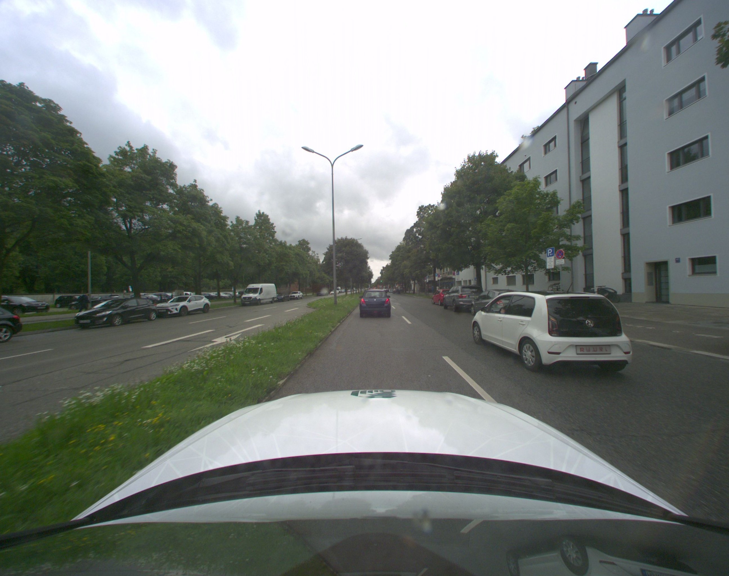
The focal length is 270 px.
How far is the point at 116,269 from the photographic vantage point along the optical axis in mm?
53649

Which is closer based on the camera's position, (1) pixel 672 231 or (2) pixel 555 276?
(1) pixel 672 231

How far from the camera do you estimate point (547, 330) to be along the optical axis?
460 centimetres

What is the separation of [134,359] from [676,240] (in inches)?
928

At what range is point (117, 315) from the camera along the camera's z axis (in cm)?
1427

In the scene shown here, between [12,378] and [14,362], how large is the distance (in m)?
2.38

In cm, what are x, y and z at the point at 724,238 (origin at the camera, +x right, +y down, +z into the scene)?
(1634, -219, 1254)

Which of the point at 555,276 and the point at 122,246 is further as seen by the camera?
the point at 555,276

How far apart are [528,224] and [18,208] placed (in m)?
26.1

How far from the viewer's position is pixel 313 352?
640cm

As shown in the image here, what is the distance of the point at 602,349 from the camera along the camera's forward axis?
4242mm

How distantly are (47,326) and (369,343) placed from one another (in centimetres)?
1798

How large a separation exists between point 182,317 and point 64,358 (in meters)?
13.2

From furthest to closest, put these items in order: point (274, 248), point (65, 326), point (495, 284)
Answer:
1. point (274, 248)
2. point (495, 284)
3. point (65, 326)

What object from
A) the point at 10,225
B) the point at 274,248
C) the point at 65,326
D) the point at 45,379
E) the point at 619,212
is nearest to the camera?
the point at 45,379

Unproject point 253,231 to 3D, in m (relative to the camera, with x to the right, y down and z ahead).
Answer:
(-13.81, -6.48, 32.36)

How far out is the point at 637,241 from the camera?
652 inches

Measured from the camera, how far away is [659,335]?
8319 millimetres

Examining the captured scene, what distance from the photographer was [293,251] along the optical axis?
5271 centimetres

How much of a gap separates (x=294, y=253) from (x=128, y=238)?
35.8m

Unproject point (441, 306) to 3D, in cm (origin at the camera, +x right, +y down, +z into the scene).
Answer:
(607, 167, 2309)

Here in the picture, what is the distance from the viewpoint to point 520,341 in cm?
530

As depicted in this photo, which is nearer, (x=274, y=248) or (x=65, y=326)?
(x=65, y=326)
